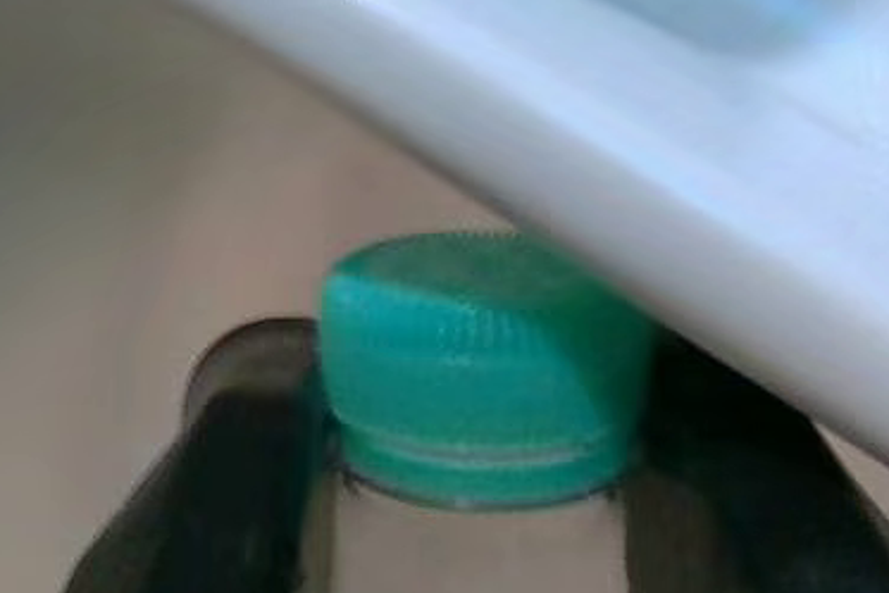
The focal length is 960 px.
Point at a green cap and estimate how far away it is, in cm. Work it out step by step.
Pixel: (482, 363)
Opposite edges: (320, 369), (647, 369)
Apparent span = 647 − 320 = 327 px
Real span ≈ 2.6 cm
Distance = focal length × real span ÷ apparent span = 960 × 2.6 ÷ 327 = 7.6 cm
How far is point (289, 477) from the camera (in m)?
0.067
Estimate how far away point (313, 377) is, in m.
0.077
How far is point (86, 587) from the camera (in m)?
0.063
